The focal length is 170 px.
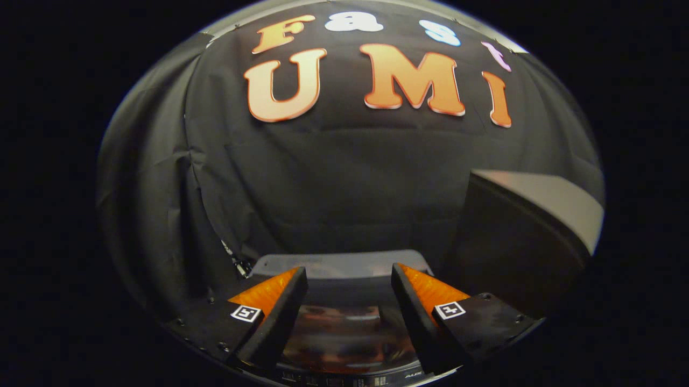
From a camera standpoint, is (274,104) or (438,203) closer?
(274,104)

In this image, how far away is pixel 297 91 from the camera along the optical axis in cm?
46.7

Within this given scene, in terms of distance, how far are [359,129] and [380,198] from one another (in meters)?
0.285

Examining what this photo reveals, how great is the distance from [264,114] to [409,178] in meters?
0.588

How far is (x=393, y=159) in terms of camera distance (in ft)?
1.842

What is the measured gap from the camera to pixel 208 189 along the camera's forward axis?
0.538m

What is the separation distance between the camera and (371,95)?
47.6cm

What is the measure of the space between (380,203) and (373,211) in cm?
4.2

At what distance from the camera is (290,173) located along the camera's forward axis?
590 mm

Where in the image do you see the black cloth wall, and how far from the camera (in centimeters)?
(334, 183), 59.9 centimeters

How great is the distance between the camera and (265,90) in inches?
18.06

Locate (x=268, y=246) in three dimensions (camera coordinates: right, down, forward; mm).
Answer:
(-378, 271, 719)

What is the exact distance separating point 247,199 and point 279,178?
200 mm

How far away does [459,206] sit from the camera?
2.001 ft

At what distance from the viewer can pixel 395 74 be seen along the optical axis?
43.3 cm

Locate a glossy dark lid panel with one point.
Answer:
(344, 333)

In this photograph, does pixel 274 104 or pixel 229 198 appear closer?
pixel 274 104

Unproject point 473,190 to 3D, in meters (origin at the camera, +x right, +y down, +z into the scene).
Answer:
(0.215, -0.012, 0.243)
